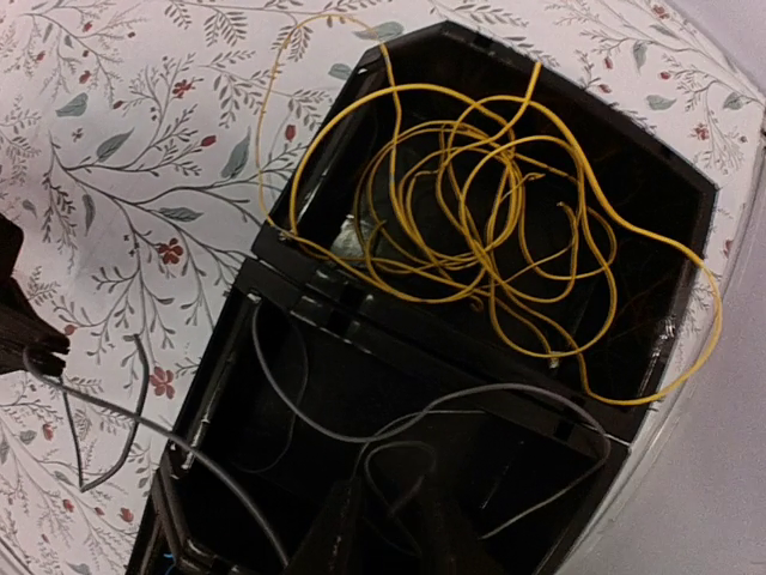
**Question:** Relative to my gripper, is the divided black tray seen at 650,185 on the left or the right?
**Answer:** right

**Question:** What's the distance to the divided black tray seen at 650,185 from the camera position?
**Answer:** 14.9 centimeters

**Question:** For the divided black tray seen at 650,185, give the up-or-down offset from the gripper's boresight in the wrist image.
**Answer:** up by 6.3 centimeters

